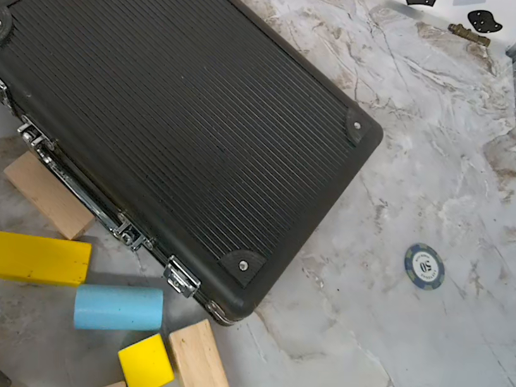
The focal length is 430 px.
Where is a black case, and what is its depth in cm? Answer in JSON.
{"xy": [200, 137], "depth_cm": 32.5}
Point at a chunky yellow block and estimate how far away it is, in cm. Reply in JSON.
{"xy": [31, 258], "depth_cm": 30.9}
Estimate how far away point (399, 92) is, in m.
0.475
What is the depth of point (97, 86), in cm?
32.1
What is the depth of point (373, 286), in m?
0.377
